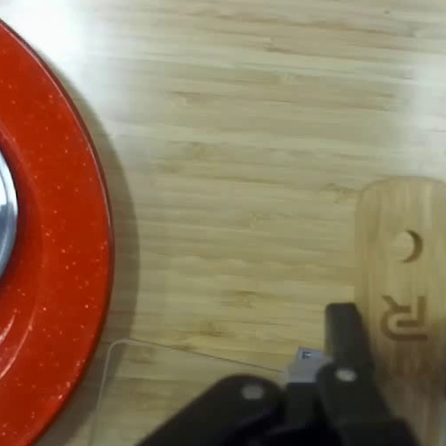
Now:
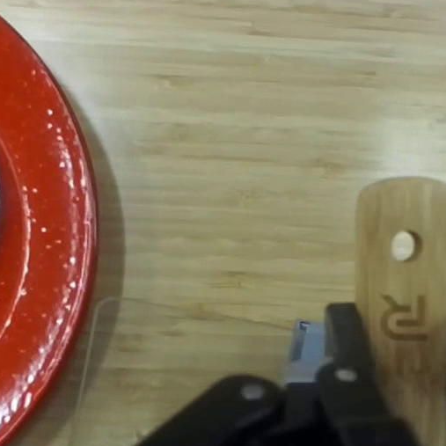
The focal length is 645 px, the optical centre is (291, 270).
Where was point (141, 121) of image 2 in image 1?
[157, 138]
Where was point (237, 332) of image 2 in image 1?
[244, 349]
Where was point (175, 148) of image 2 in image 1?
[190, 166]
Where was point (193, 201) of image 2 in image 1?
[205, 221]
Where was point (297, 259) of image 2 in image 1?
[305, 280]
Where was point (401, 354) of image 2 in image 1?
moved
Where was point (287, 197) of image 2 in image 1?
[298, 220]
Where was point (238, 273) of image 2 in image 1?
[247, 292]
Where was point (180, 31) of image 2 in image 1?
[199, 44]
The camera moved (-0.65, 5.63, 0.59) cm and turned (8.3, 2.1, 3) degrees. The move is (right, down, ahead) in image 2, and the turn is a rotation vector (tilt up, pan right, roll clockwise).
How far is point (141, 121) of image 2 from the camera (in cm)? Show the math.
Same point in image 1: (157, 138)
Lens distortion: small
With the camera's turn undone = (157, 138) rotated by (-8.3, -2.1, -3) degrees = (131, 240)
Shift in y = 240 - 121 = 119 px
Pixels from centre = 240 - 270 = -30 px
Depth = (focal length · move down - pixels from centre · move ahead) / shift = (645 · 5.63 - (-30) · 0.59) / 119 = (3631.35 - (-17.7)) / 119 = 3649.05 / 119 = 30.7 cm
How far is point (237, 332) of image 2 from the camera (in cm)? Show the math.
Same point in image 1: (244, 349)
Lens distortion: small
With the camera's turn undone = (244, 349) rotated by (-8.3, -2.1, -3) degrees = (225, 450)
Shift in y = 450 - 332 = 118 px
Pixels from centre = 450 - 270 = 180 px
Depth = (focal length · move down - pixels from centre · move ahead) / shift = (645 · 5.63 - 180 · 0.59) / 118 = (3631.35 - 106.2) / 118 = 3525.15 / 118 = 29.9 cm
